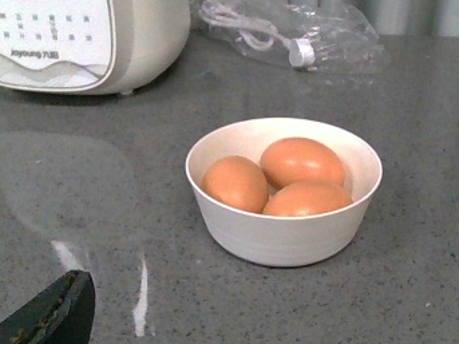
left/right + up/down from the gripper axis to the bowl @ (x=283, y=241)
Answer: 0.006m right and 0.110m down.
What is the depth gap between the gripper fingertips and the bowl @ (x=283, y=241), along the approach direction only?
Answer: 0.154m.
